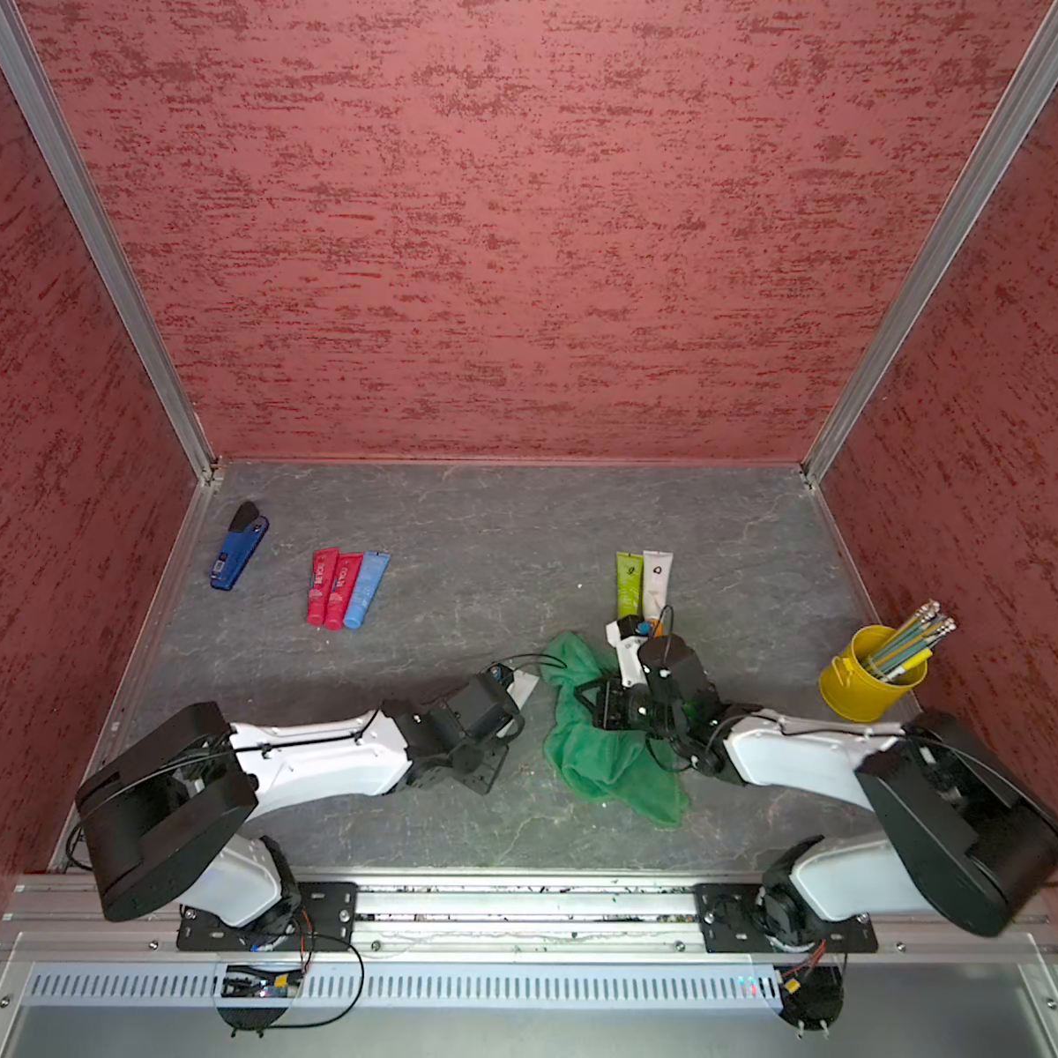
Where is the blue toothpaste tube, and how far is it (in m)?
(372, 571), 1.059 m
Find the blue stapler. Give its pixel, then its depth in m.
(249, 527), 1.121 m
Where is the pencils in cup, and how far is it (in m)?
(910, 645), 0.840 m
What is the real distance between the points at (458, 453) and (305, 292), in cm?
41.5
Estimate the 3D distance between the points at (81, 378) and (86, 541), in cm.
23.0
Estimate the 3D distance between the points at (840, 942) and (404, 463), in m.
0.974
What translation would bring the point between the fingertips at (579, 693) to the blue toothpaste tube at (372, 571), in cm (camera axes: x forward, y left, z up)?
14.6, 32.1, 16.3
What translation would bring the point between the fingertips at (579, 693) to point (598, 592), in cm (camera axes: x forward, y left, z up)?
14.1, -5.2, 12.9
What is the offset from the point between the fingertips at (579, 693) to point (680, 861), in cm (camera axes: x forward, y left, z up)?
-11.1, -10.9, -18.2
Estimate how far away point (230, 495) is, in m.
1.195
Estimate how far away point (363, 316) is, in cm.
101.6
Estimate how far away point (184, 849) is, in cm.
42.4
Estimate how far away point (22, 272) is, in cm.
77.5
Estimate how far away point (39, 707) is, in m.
0.812
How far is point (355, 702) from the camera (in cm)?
92.8
